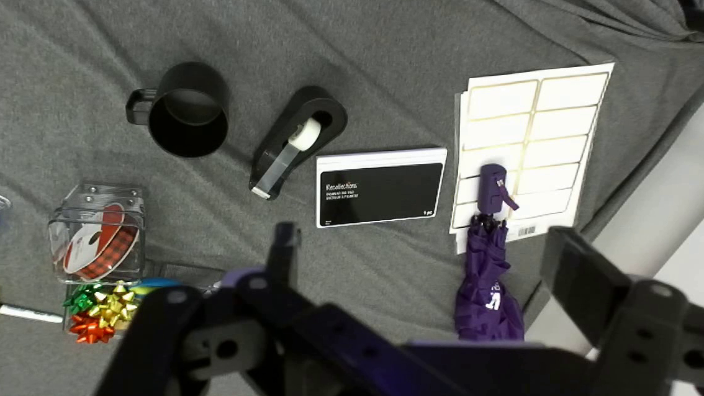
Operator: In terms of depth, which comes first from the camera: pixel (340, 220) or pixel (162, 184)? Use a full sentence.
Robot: Weighing pixel (340, 220) against pixel (162, 184) for camera distance, the nearer is pixel (162, 184).
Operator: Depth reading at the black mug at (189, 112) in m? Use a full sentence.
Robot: The distance between the camera and the black mug at (189, 112) comes out to 0.560 meters.
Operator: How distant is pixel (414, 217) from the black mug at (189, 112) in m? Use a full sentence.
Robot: The distance from the black mug at (189, 112) to pixel (414, 217) is 0.386 meters.
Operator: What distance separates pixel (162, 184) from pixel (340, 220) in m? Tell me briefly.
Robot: The 3D distance between pixel (162, 184) and pixel (340, 220) comes to 0.268 meters.
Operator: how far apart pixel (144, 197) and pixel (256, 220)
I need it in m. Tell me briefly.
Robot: The Euclidean distance from pixel (144, 197) to pixel (256, 220) measures 0.159 meters.
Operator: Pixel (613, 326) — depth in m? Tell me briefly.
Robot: Pixel (613, 326) has a depth from the camera of 0.096 meters.
